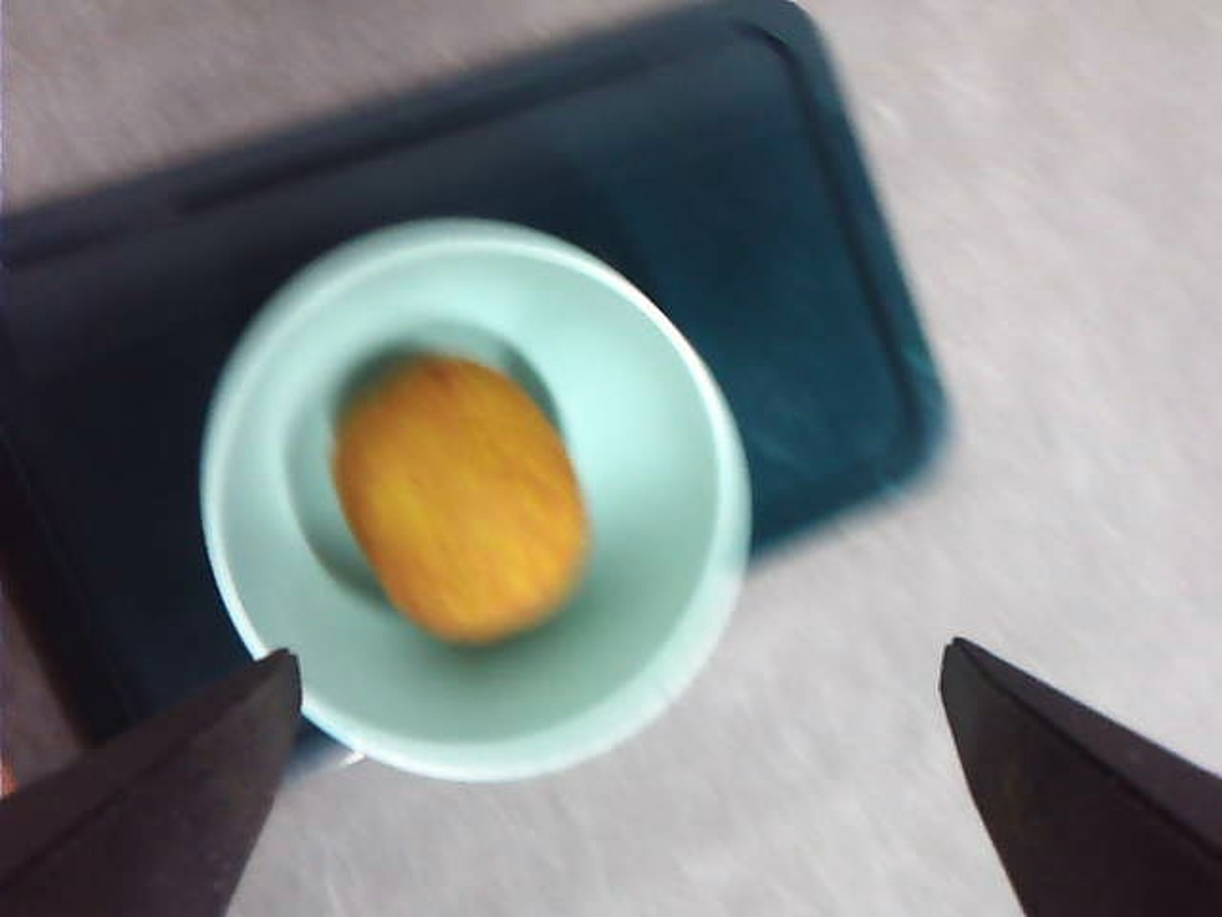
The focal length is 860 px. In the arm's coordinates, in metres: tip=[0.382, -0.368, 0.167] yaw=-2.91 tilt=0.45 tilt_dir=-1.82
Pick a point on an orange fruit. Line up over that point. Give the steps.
Orange fruit: at (455, 478)
Going straight down, the gripper lands at: (545, 591)
Gap right in the image ~ -0.023 m
Gap up in the image ~ 0.029 m
Image right, in the arm's axes = (cos(yaw), sin(yaw)) = (cos(-2.91), sin(-2.91)) = (-0.973, -0.230)
Image up, in the arm's axes = (-sin(yaw), cos(yaw)) = (0.230, -0.973)
Move = gap right * image right + gap up * image up = -0.023 * (-0.973, -0.230) + 0.029 * (0.230, -0.973) = (0.029, -0.023) m
Goal = tip + move = (0.382, -0.368) + (0.029, -0.023) = (0.411, -0.391) m
Length of the move = sqrt(0.029**2 + (-0.023)**2) = 0.037 m
Lined up already (within 0.02 m)? 0.037 >= 0.02, so no
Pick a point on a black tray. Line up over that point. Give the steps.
Black tray: at (680, 144)
Going straight down, the gripper lands at: (545, 591)
Gap right in the image ~ 0.046 m
Gap up in the image ~ 0.132 m
Image right, in the arm's axes = (cos(yaw), sin(yaw)) = (cos(-2.91), sin(-2.91)) = (-0.973, -0.230)
Image up, in the arm's axes = (-sin(yaw), cos(yaw)) = (0.230, -0.973)
Move = gap right * image right + gap up * image up = 0.046 * (-0.973, -0.230) + 0.132 * (0.230, -0.973) = (-0.014, -0.139) m
Goal = tip + move = (0.382, -0.368) + (-0.014, -0.139) = (0.368, -0.507) m
Length of the move = sqrt((-0.014)**2 + (-0.139)**2) = 0.140 m
Lined up already (within 0.02 m)? 0.140 >= 0.02, so no
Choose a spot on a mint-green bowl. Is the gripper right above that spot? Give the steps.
Mint-green bowl: at (499, 295)
Going straight down, the gripper lands at: (545, 591)
Gap right in the image ~ -0.012 m
Gap up in the image ~ 0.077 m
Image right, in the arm's axes = (cos(yaw), sin(yaw)) = (cos(-2.91), sin(-2.91)) = (-0.973, -0.230)
Image up, in the arm's axes = (-sin(yaw), cos(yaw)) = (0.230, -0.973)
Move = gap right * image right + gap up * image up = -0.012 * (-0.973, -0.230) + 0.077 * (0.230, -0.973) = (0.029, -0.072) m
Goal = tip + move = (0.382, -0.368) + (0.029, -0.072) = (0.411, -0.440) m
Length of the move = sqrt(0.029**2 + (-0.072)**2) = 0.078 m
Lined up (within 0.02 m)? 0.078 >= 0.02, so no
